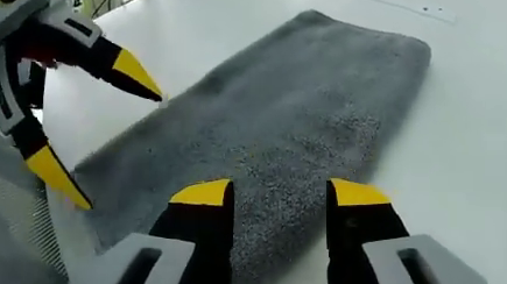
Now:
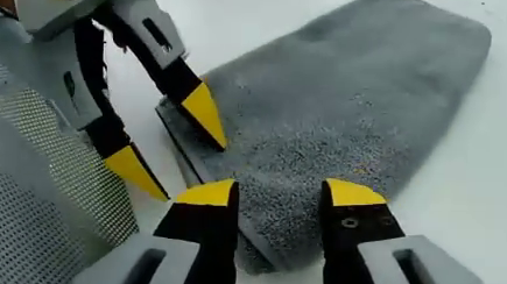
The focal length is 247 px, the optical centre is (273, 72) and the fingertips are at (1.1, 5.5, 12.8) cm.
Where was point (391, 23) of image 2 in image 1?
[310, 53]
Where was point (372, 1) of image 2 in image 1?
[288, 32]
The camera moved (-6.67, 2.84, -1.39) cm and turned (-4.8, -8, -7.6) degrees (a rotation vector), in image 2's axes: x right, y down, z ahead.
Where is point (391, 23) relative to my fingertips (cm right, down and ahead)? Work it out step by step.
Same point in image 1: (310, 53)
Lens distortion: too large to triangulate
Depth ≈ 25.7 cm
Right of the camera ≈ 13.5 cm
Down from the camera ≈ -5.6 cm
From the fingertips = (right, down, depth) − fingertips = (13.5, -5.6, 25.7) − (1.1, 5.5, 12.8) = (12.4, -11.1, 12.9) cm
Between the fingers? no
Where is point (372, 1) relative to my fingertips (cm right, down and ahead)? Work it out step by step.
Same point in image 1: (288, 32)
Lens distortion: too large to triangulate
Depth ≈ 29.6 cm
Right of the camera ≈ 13.0 cm
Down from the camera ≈ -9.3 cm
From the fingertips = (right, down, depth) − fingertips = (13.0, -9.3, 29.6) − (1.1, 5.5, 12.8) = (11.9, -14.8, 16.8) cm
Between the fingers? no
